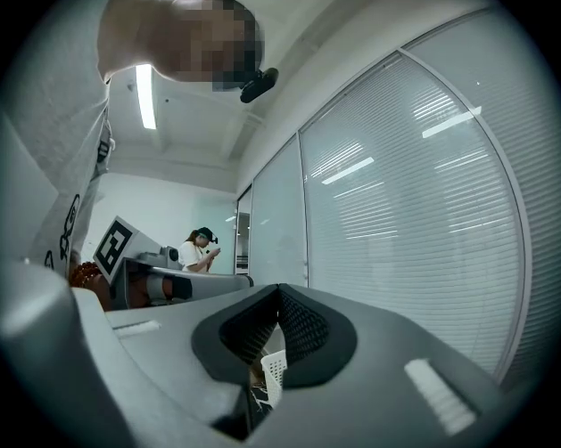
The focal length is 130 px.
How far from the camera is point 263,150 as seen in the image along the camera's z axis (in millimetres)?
1888

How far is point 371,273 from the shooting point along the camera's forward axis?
570 millimetres

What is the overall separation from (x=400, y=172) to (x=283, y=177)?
1062mm

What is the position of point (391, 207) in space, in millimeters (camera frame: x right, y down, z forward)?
(522, -73, 519)

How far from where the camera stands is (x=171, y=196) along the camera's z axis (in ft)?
7.757

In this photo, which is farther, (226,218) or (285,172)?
(226,218)

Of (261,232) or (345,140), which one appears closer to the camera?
(345,140)

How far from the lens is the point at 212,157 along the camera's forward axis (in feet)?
9.459

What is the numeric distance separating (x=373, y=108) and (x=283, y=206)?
3.491ft

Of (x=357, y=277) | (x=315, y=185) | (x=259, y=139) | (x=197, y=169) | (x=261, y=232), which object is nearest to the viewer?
(x=357, y=277)

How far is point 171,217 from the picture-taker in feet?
7.654

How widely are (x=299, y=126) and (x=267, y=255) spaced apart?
1.407 metres

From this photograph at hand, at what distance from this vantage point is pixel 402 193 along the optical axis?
47.6cm

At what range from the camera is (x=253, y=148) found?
231.5 cm

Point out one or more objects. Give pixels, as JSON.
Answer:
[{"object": "ceiling strip light", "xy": [146, 97]}]

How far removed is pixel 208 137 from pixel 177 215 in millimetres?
1807

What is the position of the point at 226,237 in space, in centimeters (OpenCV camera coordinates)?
(-119.3, 29.6, 282.9)

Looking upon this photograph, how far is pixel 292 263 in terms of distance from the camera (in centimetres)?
108.7
